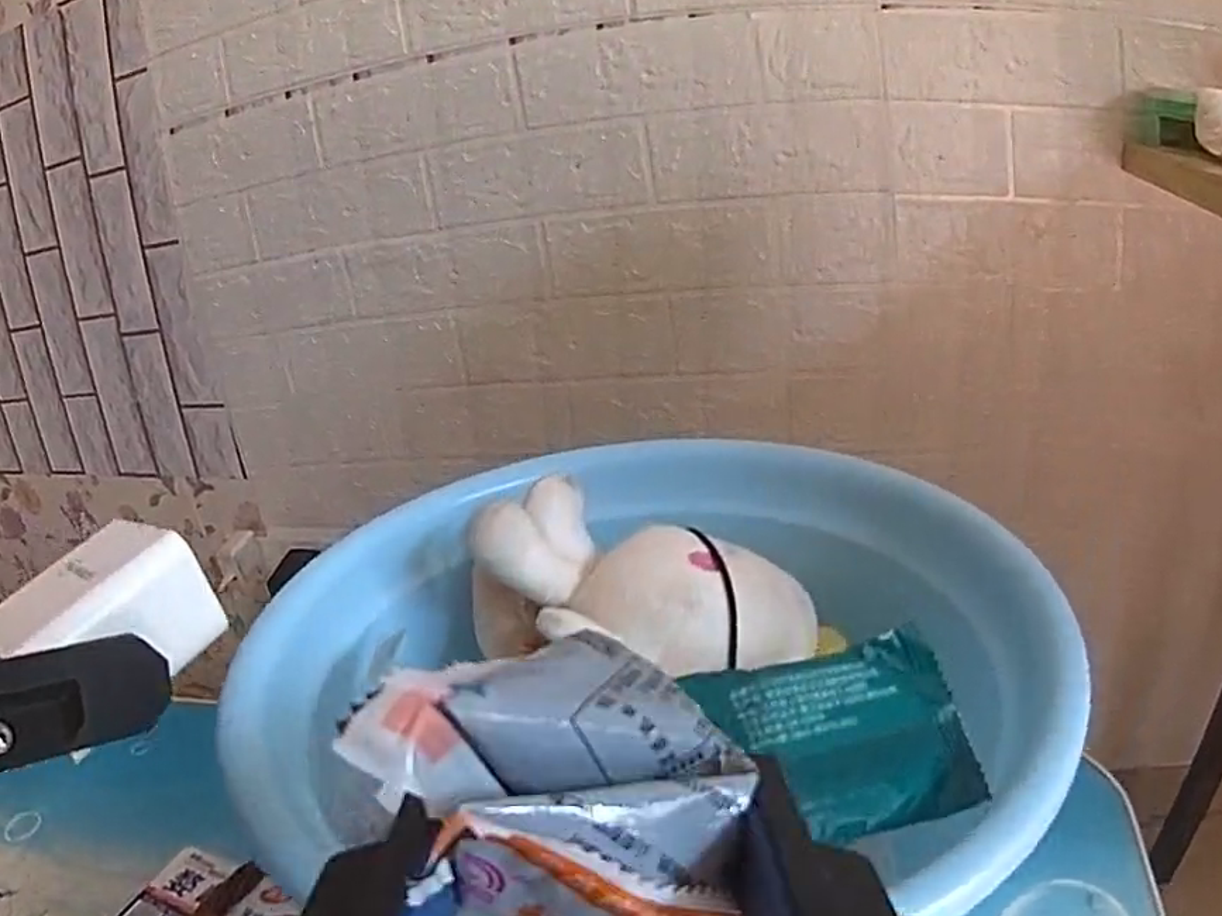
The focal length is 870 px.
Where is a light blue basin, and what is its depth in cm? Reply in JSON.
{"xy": [887, 550], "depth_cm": 30.8}
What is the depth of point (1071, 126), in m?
0.543
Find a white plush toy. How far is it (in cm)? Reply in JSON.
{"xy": [660, 588], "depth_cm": 26.0}
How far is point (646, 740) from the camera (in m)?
0.117
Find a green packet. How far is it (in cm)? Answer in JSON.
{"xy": [863, 729], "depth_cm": 19.8}
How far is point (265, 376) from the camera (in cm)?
85.3
